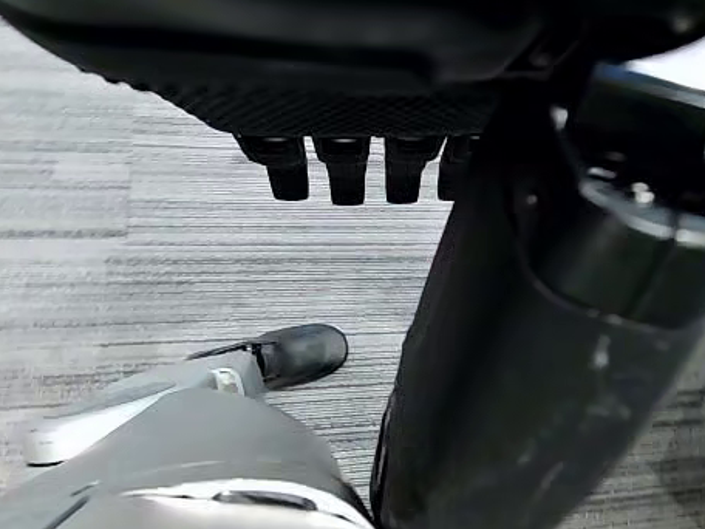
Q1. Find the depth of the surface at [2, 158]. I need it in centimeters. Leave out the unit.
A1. 58.7

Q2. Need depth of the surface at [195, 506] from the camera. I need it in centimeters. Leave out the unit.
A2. 10.1

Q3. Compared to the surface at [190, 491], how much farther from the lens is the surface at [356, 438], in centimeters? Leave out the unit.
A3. 44.9

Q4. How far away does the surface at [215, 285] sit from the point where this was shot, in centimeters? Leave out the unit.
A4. 57.8

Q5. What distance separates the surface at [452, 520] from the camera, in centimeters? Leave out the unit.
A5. 7.2

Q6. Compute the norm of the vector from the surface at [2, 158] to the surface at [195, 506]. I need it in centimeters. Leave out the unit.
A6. 64.8

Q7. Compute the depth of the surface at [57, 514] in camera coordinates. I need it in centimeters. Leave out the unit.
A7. 9.5

